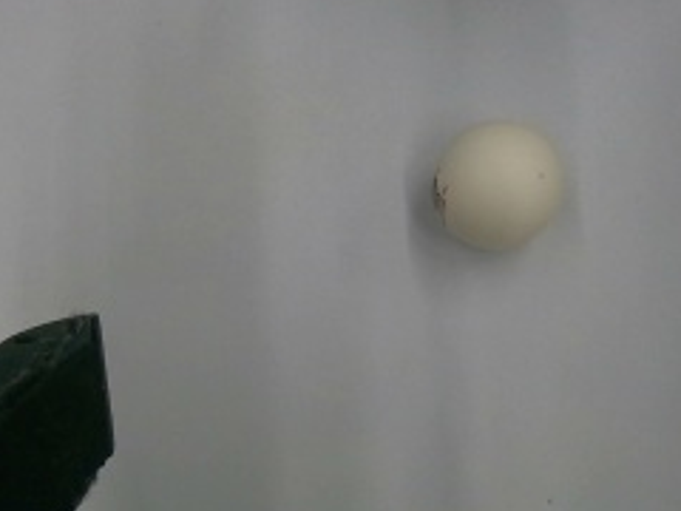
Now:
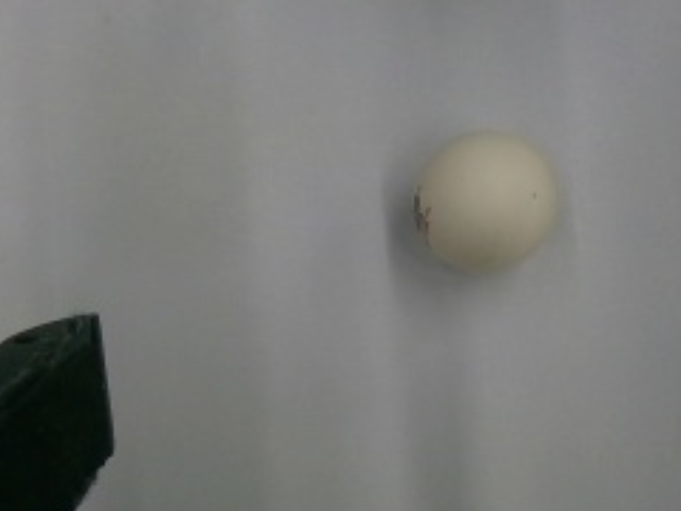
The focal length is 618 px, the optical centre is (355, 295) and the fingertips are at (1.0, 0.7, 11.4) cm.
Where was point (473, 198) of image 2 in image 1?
[486, 181]
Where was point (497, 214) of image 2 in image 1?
[508, 194]
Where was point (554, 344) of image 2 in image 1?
[561, 322]
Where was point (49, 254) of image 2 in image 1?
[84, 250]
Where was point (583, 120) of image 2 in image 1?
[590, 116]
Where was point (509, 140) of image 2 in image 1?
[520, 129]
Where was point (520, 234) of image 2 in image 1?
[529, 212]
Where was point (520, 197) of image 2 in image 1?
[529, 178]
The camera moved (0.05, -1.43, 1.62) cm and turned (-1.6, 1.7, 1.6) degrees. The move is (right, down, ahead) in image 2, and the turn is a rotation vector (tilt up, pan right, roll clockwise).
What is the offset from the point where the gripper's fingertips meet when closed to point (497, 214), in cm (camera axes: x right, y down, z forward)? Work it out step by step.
In image 1: (508, 194)
Lens distortion: small
Corrected for the turn = (508, 194) rotated by (1.6, -1.7, -1.6) degrees = (486, 173)
Shift in y = 173 - 214 = -41 px
Pixels from centre = 173 - 295 = -122 px
Depth = (focal length * move down - pixels from centre * move ahead) / shift = (618 * (-1.43) - (-122) * 1.62) / (-41) = (-883.74 - (-197.64)) / (-41) = -686.1 / (-41) = 16.7 cm
Right of the camera = (x - centre x) * depth / focal length = (497 - 355) * 16.7 / 618 = 3.8 cm
Down from the camera = (y - centre y) * depth / focal length = (214 - 295) * 16.7 / 618 = -2.2 cm
From the fingertips = (right, down, depth) - fingertips = (3.8, -2.2, 16.7) - (1.0, 0.7, 11.4) = (2.8, -2.9, 5.3) cm
Is that point where the fingertips would close? no
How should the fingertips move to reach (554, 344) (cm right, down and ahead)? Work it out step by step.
In image 1: (561, 322)
Lens distortion: small
Corrected for the turn = (561, 322) rotated by (1.6, -1.7, -1.6) degrees = (541, 299)
Shift in y = 299 - 344 = -45 px
Pixels from centre = 299 - 295 = 4 px
Depth = (focal length * move down - pixels from centre * move ahead) / shift = (618 * (-1.43) - 4 * 1.62) / (-45) = (-883.74 - 6.48) / (-45) = -890.22 / (-45) = 19.8 cm
Right of the camera = (x - centre x) * depth / focal length = (554 - 355) * 19.8 / 618 = 6.4 cm
Down from the camera = (y - centre y) * depth / focal length = (344 - 295) * 19.8 / 618 = 1.6 cm
From the fingertips = (right, down, depth) - fingertips = (6.4, 1.6, 19.8) - (1.0, 0.7, 11.4) = (5.4, 0.9, 8.4) cm
Is that point where the fingertips would close? no
